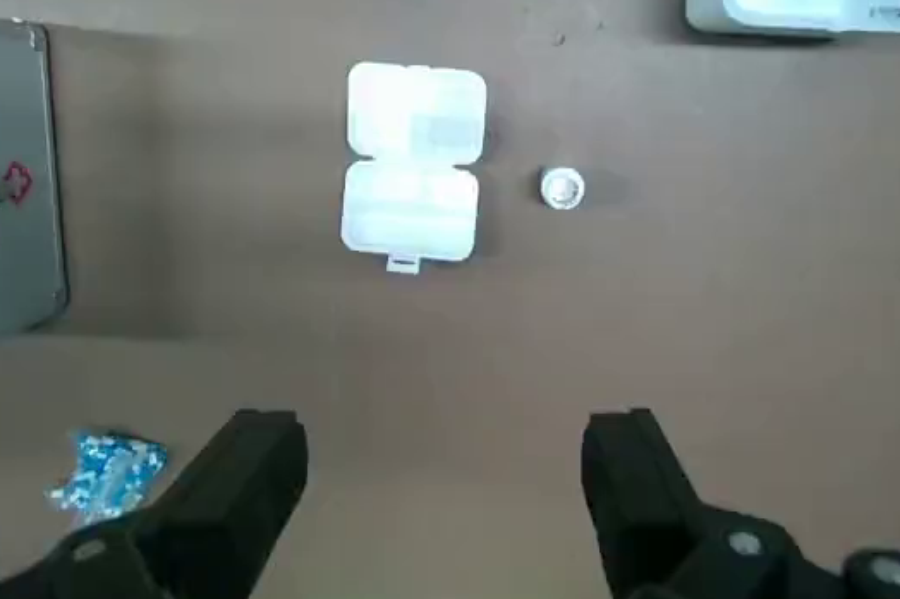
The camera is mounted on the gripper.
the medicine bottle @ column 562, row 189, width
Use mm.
Roughly 35 millimeters.

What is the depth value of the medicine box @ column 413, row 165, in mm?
Roughly 543 millimeters.

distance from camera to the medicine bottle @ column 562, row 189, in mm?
Roughly 521 millimeters.

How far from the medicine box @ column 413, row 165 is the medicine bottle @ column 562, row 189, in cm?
Roughly 12.3 centimeters.

